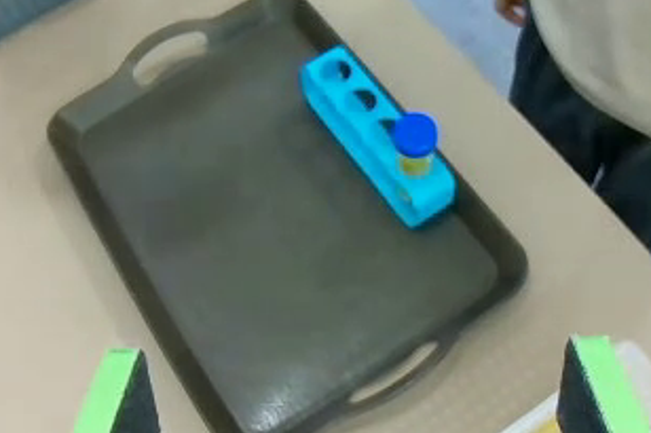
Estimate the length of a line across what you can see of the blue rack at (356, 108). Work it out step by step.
Actual size: about 17.5 cm
Edge pixels: (316, 60), (441, 212)
Size in the image = sqrt((441 - 316)^2 + (212 - 60)^2) = 197 px
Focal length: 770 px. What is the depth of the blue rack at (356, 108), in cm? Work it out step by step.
Distance = focal length * actual size / size in the image = 770 * 17.5 / 197 = 68.4 cm
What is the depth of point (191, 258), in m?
0.653
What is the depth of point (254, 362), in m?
0.604
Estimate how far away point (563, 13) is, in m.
0.719
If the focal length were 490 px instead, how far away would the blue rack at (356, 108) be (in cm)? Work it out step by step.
Distance = focal length * actual size / size in the image = 490 * 17.5 / 197 = 43.5 cm
